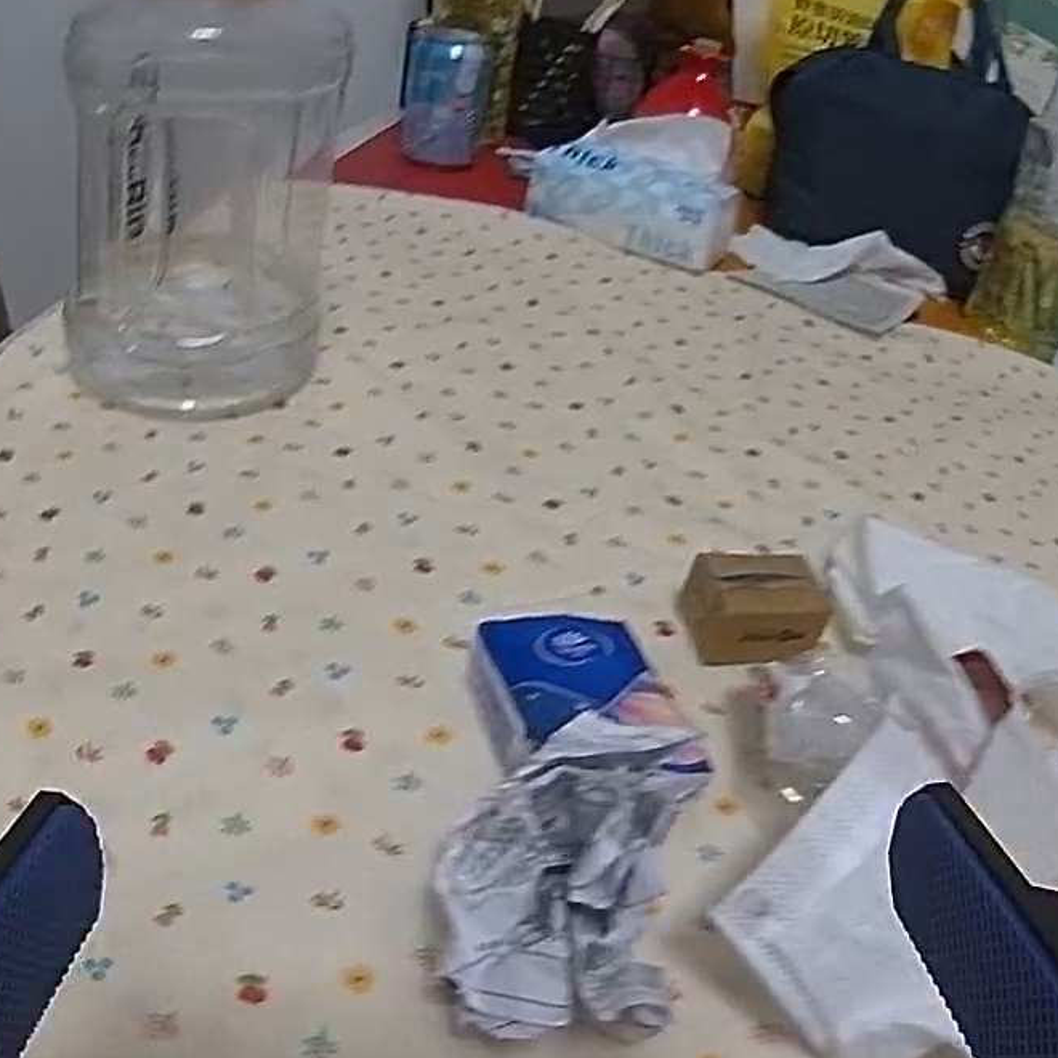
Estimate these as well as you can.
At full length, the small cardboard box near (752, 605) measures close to 5 cm.
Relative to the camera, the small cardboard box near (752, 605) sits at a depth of 33 cm.
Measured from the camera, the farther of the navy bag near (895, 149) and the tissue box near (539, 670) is the navy bag.
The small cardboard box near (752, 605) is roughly 4 cm across.
